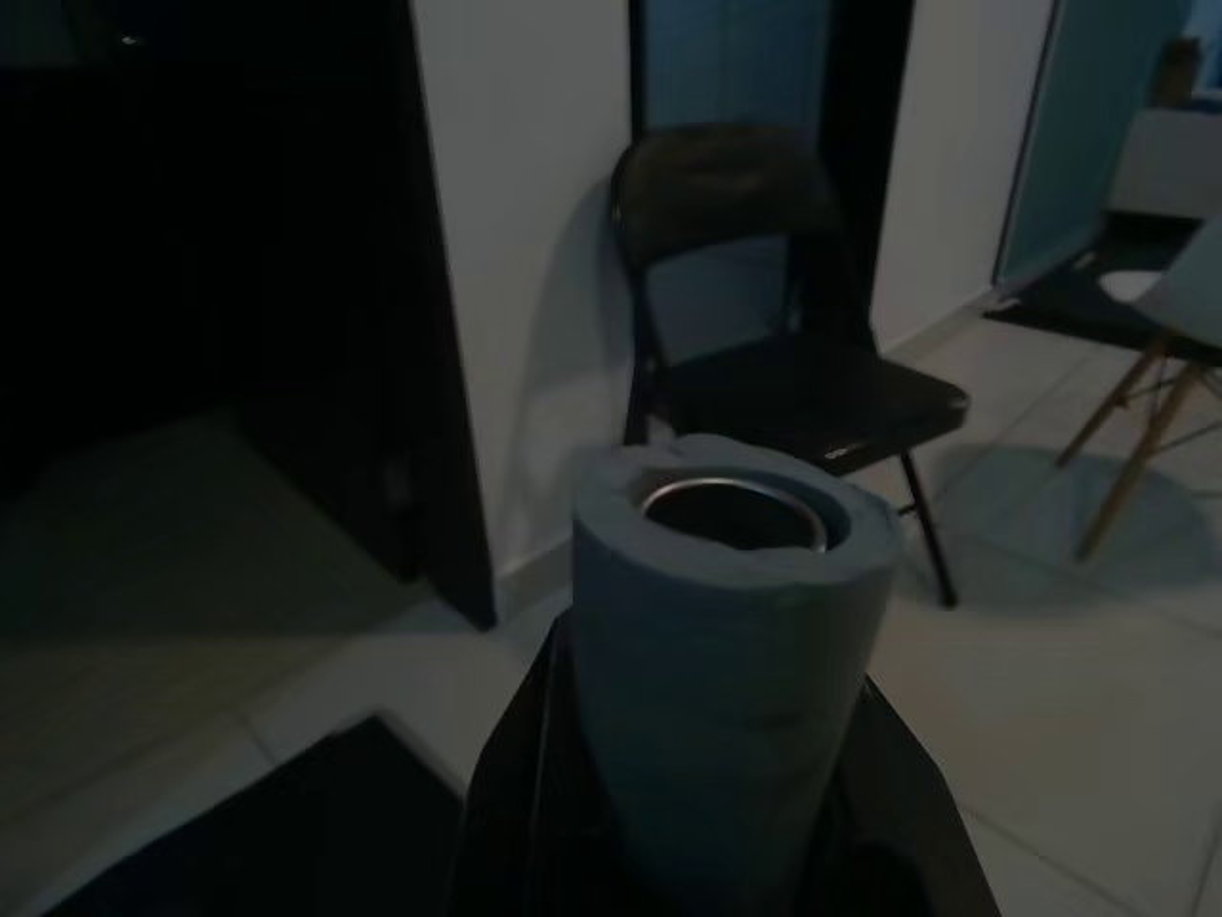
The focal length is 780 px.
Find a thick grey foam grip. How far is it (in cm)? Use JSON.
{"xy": [718, 658], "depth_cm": 5.6}
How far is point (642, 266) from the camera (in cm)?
101.9
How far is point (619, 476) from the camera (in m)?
0.074
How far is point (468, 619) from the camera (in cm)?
124.9
